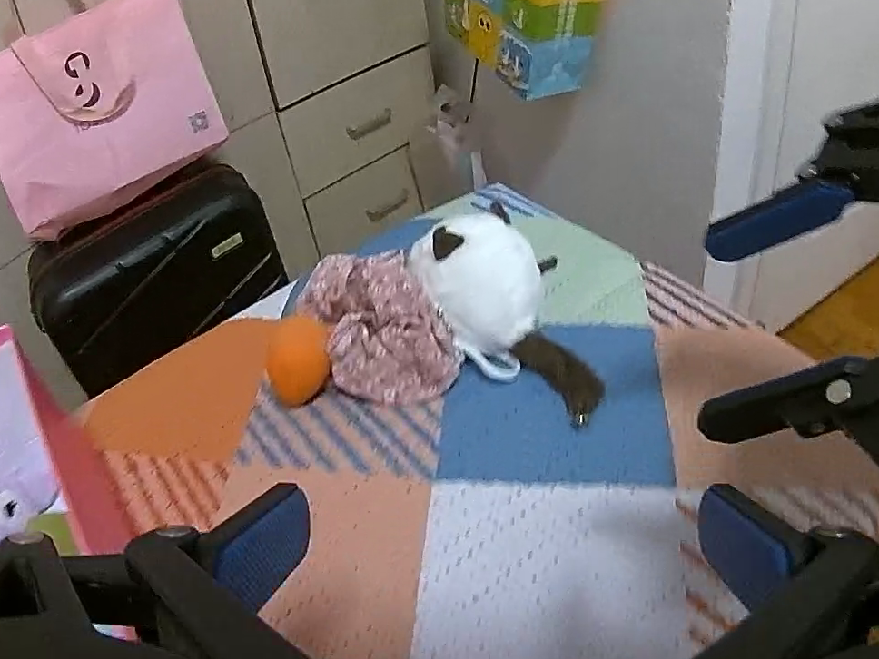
The estimated width of the pink floral cloth @ (x=390, y=345) is six centimetres.
A string stretched from the pink paper bag @ (x=93, y=107) to the pink floral cloth @ (x=390, y=345) would measure sixty-five centimetres.
For the pink floral cloth @ (x=390, y=345) versus the black suitcase @ (x=143, y=280), closer to the camera is the pink floral cloth.
The z-distance from the camera to the pink paper bag @ (x=93, y=107) is seventy-two centimetres.
